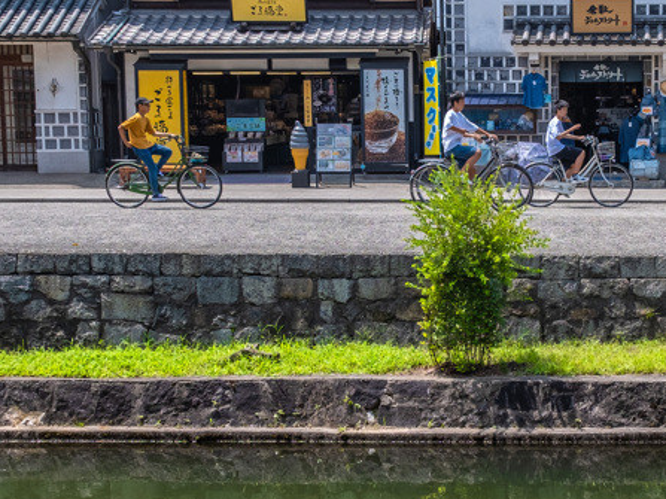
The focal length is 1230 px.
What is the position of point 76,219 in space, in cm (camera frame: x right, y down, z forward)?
(-292, -34, 1460)

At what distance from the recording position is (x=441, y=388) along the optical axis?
30.6ft

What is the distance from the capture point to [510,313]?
1055 cm

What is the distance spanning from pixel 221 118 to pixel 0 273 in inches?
564

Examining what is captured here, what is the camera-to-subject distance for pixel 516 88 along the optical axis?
914 inches

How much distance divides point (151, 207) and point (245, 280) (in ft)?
18.6

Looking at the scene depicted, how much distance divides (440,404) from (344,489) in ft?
3.80

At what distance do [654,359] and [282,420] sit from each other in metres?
2.96

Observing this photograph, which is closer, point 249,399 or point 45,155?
point 249,399

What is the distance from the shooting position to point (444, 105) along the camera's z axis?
2374 cm

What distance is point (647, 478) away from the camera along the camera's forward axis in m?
8.40

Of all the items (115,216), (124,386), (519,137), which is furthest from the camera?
(519,137)

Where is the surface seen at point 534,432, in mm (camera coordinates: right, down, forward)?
(1506, 1378, 9112)

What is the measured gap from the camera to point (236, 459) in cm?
916

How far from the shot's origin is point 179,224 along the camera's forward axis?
14146 millimetres

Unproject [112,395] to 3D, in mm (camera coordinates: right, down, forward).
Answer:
(-1672, 1119, 9679)

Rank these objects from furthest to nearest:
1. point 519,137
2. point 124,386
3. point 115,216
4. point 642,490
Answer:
point 519,137
point 115,216
point 124,386
point 642,490

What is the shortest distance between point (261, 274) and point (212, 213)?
4826 millimetres

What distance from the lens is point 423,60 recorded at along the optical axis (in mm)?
24231

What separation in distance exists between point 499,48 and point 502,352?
14259 mm

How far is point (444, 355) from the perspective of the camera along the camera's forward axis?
32.2 ft

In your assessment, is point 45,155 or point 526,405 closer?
point 526,405

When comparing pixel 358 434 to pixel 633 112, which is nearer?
pixel 358 434
